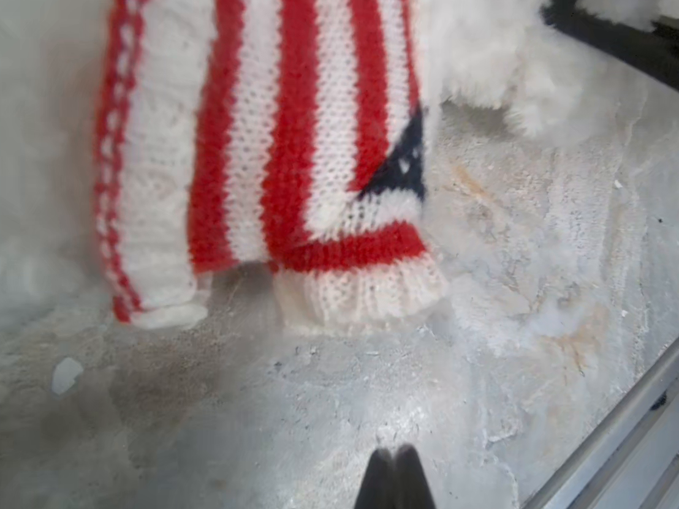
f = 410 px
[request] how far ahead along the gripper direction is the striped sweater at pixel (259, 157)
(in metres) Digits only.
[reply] 0.028
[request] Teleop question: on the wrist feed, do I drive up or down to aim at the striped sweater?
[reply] up
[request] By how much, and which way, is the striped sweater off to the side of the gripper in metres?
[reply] 0.029 to the left
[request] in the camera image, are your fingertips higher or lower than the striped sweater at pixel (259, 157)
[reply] lower
